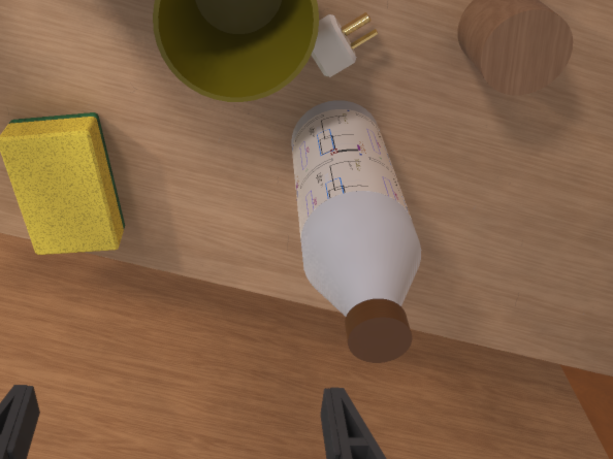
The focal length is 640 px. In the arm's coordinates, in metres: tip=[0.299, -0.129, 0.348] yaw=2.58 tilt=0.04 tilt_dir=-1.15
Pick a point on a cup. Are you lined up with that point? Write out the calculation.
Cup: at (235, 29)
Going straight down, the gripper lands at: (229, 4)
Gap right in the picture: about 0.004 m
Gap up in the picture: about -0.016 m
Picture right, in the arm's axes = (cos(yaw), sin(yaw)) = (cos(2.58), sin(2.58)) = (-0.846, 0.533)
Picture up, in the arm's axes = (-sin(yaw), cos(yaw)) = (-0.533, -0.846)
Move = gap right * picture right + gap up * picture up = 0.004 * (-0.846, 0.533) + (-0.016) * (-0.533, -0.846) = (0.005, 0.016) m
Target = tip + move = (0.299, -0.129) + (0.005, 0.016) = (0.304, -0.113) m
Length of the move = sqrt(0.005^2 + 0.016^2) = 0.017 m
Lined up (within 0.02 m)? 0.017 < 0.02, so yes
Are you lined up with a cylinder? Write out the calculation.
Cylinder: at (514, 40)
Going straight down, the gripper lands at: (229, 4)
Gap right in the picture: about 0.168 m
Gap up in the picture: about -0.004 m
Picture right, in the arm's axes = (cos(yaw), sin(yaw)) = (cos(2.58), sin(2.58)) = (-0.846, 0.533)
Picture up, in the arm's axes = (-sin(yaw), cos(yaw)) = (-0.533, -0.846)
Move = gap right * picture right + gap up * picture up = 0.168 * (-0.846, 0.533) + (-0.004) * (-0.533, -0.846) = (-0.140, 0.093) m
Target = tip + move = (0.299, -0.129) + (-0.140, 0.093) = (0.159, -0.036) m
Length of the move = sqrt((-0.140)^2 + 0.093^2) = 0.168 m
Lined up (within 0.02 m)? 0.168 >= 0.02, so no
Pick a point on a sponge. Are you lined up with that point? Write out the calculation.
Sponge: at (63, 183)
Going straight down, the gripper lands at: (229, 4)
Gap right in the picture: about -0.118 m
Gap up in the picture: about -0.122 m
Picture right, in the arm's axes = (cos(yaw), sin(yaw)) = (cos(2.58), sin(2.58)) = (-0.846, 0.533)
Picture up, in the arm's axes = (-sin(yaw), cos(yaw)) = (-0.533, -0.846)
Move = gap right * picture right + gap up * picture up = -0.118 * (-0.846, 0.533) + (-0.122) * (-0.533, -0.846) = (0.165, 0.040) m
Target = tip + move = (0.299, -0.129) + (0.165, 0.040) = (0.464, -0.089) m
Length of the move = sqrt(0.165^2 + 0.040^2) = 0.170 m
Lined up (within 0.02 m)? 0.170 >= 0.02, so no
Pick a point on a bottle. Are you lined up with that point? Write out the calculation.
Bottle: at (355, 227)
Going straight down, the gripper lands at: (229, 4)
Gap right in the picture: about 0.071 m
Gap up in the picture: about -0.071 m
Picture right, in the arm's axes = (cos(yaw), sin(yaw)) = (cos(2.58), sin(2.58)) = (-0.846, 0.533)
Picture up, in the arm's axes = (-sin(yaw), cos(yaw)) = (-0.533, -0.846)
Move = gap right * picture right + gap up * picture up = 0.071 * (-0.846, 0.533) + (-0.071) * (-0.533, -0.846) = (-0.022, 0.098) m
Target = tip + move = (0.299, -0.129) + (-0.022, 0.098) = (0.277, -0.031) m
Length of the move = sqrt((-0.022)^2 + 0.098^2) = 0.100 m
Lined up (within 0.02 m)? 0.100 >= 0.02, so no
